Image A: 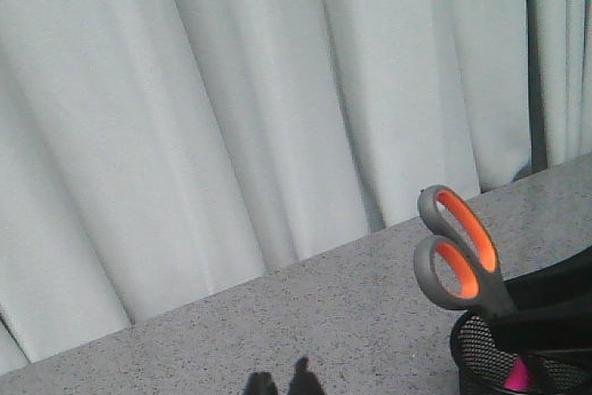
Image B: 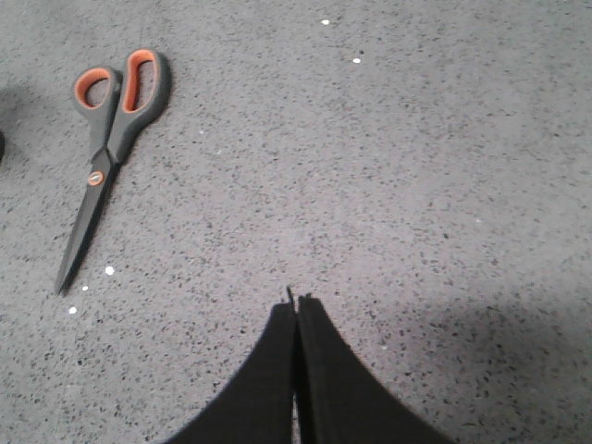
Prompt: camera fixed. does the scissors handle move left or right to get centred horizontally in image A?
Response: Left

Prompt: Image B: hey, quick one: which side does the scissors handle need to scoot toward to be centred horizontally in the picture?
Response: Right

